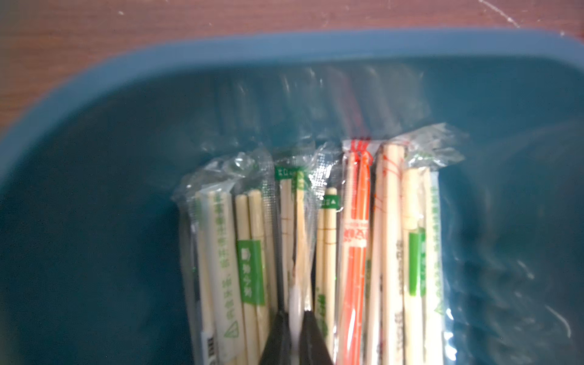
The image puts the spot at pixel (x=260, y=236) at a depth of 8.4 centimeters.
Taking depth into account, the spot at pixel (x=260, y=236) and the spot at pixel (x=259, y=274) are 1.5 centimeters apart.
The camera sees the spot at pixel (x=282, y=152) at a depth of 8.6 centimeters.
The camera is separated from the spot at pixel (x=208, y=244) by 8.2 centimeters.
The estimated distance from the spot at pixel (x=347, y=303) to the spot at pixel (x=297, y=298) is 2.2 centimeters.
